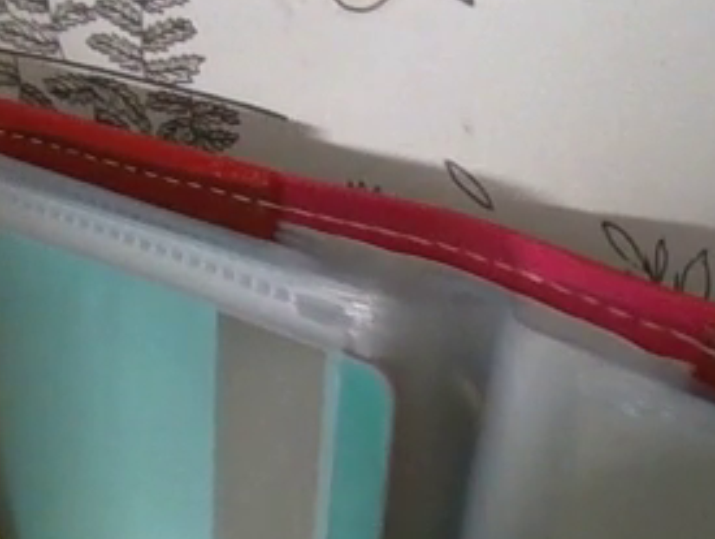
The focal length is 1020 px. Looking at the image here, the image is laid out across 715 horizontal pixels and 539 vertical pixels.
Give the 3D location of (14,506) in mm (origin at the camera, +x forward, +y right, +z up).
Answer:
(119, -41, -28)

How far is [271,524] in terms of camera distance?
0.309 feet

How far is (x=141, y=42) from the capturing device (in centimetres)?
11.0

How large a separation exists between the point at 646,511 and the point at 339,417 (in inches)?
1.06

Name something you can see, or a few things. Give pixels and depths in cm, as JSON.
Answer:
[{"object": "teal card", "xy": [107, 488], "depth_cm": 10.8}]

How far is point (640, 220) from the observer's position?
0.267ft

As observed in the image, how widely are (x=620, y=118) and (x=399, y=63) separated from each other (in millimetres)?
21

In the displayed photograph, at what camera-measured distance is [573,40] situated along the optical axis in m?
0.082

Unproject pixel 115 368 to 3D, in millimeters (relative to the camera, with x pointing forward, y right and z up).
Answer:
(103, -25, -10)

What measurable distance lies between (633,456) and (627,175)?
0.022 meters

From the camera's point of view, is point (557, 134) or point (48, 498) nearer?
point (557, 134)

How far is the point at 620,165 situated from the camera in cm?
8.2

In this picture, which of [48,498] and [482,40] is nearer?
[482,40]

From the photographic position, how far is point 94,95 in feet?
0.381

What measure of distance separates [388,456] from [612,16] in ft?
0.127

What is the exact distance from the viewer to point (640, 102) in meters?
0.080

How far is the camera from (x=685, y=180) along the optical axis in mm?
79
